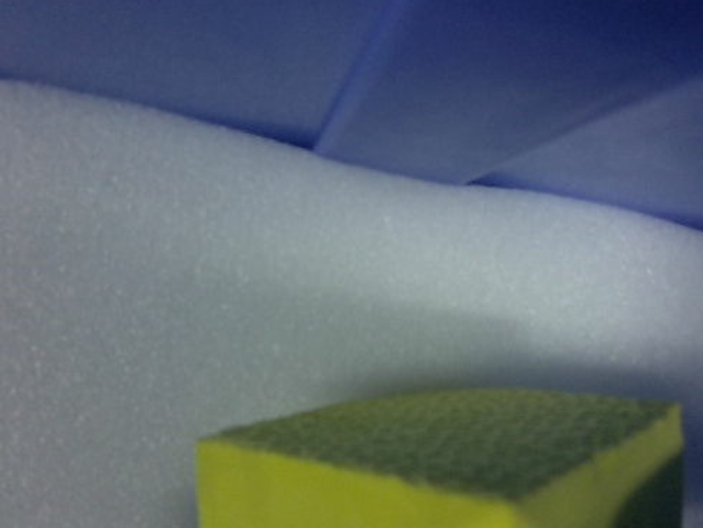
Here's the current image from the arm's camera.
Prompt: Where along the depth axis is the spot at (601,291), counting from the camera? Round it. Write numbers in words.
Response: Fourteen centimetres.

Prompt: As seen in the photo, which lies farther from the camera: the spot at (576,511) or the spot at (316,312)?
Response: The spot at (316,312).

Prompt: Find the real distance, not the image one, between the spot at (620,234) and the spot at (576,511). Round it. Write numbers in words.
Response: Eight centimetres.

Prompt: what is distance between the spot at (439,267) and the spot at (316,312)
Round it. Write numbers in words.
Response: Three centimetres.

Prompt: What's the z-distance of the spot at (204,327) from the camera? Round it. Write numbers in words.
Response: Fourteen centimetres.

